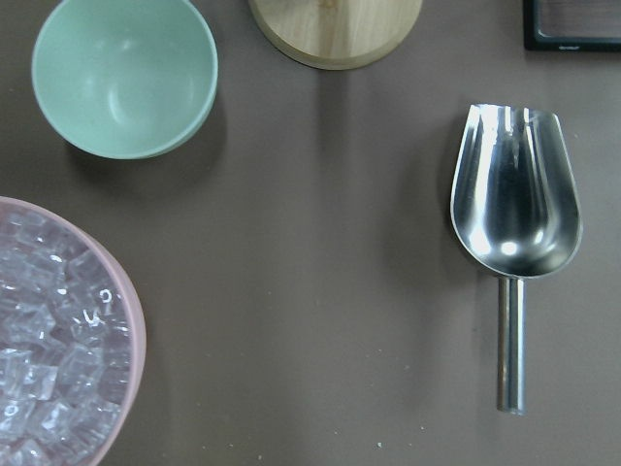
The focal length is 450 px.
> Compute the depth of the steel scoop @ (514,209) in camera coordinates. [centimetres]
34.8 centimetres
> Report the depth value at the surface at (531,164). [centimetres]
35.2 centimetres
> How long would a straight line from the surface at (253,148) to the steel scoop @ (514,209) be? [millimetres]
215 millimetres
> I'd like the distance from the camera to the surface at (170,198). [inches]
14.8 inches
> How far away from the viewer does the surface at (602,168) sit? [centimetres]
37.5 centimetres
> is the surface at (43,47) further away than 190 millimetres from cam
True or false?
true
